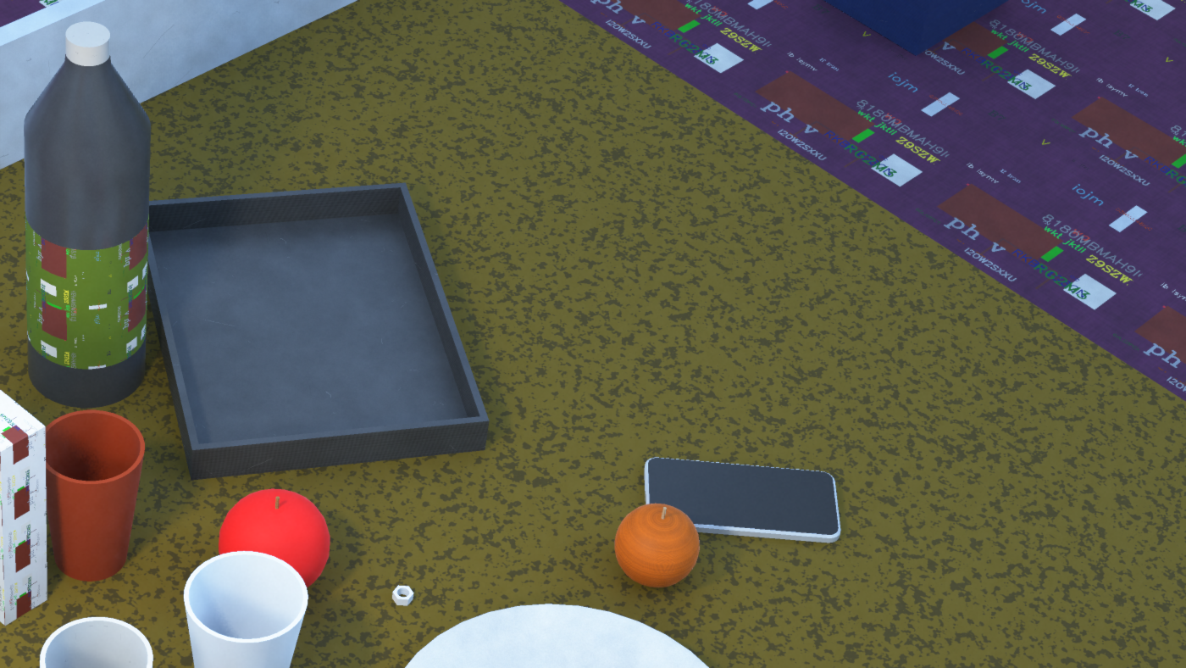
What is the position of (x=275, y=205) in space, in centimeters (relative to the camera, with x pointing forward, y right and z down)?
(212.7, -25.9, -10.5)

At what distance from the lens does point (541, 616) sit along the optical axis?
1.83 meters

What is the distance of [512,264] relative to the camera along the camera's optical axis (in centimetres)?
214.4

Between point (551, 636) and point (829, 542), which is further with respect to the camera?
point (829, 542)

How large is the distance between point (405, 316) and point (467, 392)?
114mm

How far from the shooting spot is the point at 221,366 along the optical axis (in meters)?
2.00

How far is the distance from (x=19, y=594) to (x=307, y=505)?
0.20 metres

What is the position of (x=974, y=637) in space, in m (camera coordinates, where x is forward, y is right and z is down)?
(1.897, 0.278, 0.221)

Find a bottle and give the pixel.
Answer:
(86,228)

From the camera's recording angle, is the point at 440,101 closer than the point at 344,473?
No

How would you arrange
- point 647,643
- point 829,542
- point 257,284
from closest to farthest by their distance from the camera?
point 647,643, point 829,542, point 257,284

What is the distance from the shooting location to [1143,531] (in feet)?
6.58

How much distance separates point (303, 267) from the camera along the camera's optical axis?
6.897 ft

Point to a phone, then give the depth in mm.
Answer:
(747, 498), 1962 mm

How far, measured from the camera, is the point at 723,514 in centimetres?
194.7

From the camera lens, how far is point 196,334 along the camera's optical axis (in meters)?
2.03

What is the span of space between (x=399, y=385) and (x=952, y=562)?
44.4 cm

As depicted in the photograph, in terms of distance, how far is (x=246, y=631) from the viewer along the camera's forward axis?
1.77 m

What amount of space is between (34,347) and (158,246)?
19.2 cm
